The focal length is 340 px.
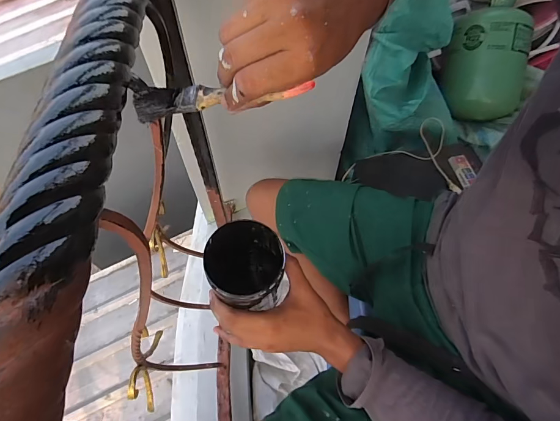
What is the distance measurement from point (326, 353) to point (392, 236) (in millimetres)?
243

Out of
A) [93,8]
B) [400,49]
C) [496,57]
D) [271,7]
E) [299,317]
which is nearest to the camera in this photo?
[271,7]

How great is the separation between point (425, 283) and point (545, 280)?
0.16 meters

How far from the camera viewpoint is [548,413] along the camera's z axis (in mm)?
306

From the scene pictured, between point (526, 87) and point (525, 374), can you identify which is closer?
point (525, 374)

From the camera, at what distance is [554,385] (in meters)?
0.30

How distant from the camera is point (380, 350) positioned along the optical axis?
15.60 inches

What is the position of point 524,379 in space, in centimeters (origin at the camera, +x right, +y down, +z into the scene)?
(23.6, 16.3, 33.0)

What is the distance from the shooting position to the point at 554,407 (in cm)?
29.8

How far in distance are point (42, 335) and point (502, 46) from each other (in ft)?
4.08

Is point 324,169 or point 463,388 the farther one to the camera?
point 324,169

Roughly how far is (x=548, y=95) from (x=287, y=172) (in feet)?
2.75

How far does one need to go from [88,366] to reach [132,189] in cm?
142.0

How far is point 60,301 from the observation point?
0.15 m

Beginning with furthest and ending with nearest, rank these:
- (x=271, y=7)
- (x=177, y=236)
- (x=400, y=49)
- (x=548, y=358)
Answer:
(x=177, y=236), (x=400, y=49), (x=548, y=358), (x=271, y=7)

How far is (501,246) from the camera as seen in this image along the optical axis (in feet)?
1.17

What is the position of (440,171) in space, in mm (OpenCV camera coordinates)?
(420, -102, 897)

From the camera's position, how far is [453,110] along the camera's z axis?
1084 millimetres

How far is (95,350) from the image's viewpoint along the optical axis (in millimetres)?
1925

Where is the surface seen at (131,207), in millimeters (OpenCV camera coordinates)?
(-476, -11, 1096)

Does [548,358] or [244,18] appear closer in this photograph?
[244,18]

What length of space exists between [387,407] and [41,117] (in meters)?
0.41

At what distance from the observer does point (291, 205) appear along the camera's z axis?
67.2 centimetres
